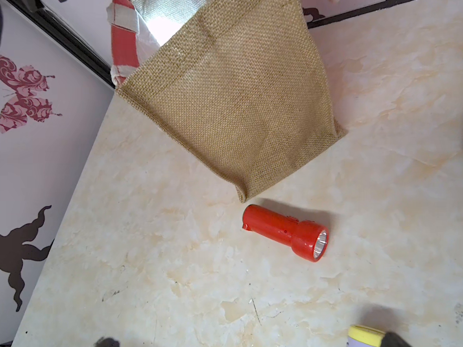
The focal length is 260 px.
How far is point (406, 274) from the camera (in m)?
0.301
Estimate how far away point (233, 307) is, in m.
0.385
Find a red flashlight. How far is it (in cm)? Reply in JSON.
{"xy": [302, 235], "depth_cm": 32.8}
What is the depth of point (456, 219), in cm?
29.6
